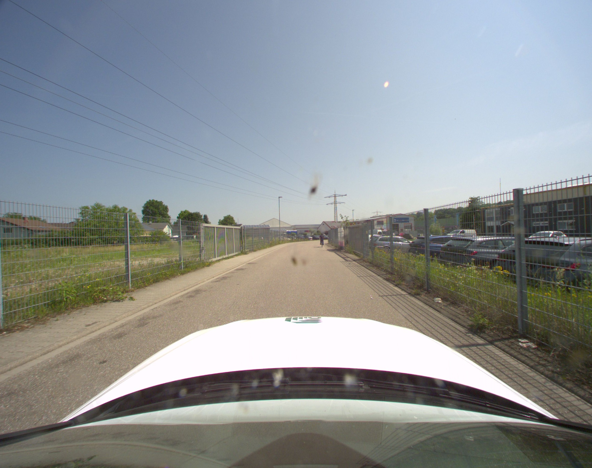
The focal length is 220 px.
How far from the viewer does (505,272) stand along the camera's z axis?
13.6 ft

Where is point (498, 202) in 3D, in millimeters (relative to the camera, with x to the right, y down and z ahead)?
(3104, -470, 3460)

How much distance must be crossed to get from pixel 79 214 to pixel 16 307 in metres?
41.0

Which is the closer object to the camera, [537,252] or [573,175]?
[573,175]

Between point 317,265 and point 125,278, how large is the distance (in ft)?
23.7

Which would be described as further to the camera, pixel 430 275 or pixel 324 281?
pixel 324 281

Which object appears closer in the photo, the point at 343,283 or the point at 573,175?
the point at 573,175

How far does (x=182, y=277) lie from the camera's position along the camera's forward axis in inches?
300

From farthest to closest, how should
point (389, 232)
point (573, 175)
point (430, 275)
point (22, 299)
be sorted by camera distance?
point (389, 232), point (430, 275), point (22, 299), point (573, 175)

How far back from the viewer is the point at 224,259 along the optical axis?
1299 centimetres

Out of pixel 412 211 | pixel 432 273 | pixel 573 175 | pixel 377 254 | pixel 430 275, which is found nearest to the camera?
pixel 573 175

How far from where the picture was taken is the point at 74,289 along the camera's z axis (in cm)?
457

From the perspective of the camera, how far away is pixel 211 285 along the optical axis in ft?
21.5

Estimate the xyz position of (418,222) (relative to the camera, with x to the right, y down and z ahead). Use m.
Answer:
(3.26, -0.29, 6.10)

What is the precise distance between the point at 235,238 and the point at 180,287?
980 cm

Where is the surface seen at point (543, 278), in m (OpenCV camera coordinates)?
(3.21, 0.59, 2.93)

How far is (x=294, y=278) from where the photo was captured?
7530 millimetres

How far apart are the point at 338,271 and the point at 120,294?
6.86m

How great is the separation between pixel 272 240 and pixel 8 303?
2597 centimetres

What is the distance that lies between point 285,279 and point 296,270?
172 cm

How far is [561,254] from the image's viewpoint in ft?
8.63

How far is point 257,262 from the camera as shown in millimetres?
12034

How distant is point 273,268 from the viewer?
967 cm
